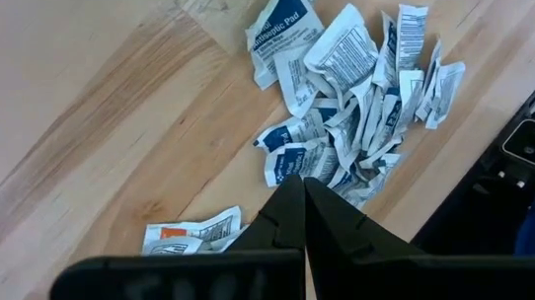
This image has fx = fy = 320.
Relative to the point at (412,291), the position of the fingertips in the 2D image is higher.
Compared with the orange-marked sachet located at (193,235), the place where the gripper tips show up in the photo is higher.
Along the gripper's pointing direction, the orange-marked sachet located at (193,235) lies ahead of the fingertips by 7.0 centimeters.
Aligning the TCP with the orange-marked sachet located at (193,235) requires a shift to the left.
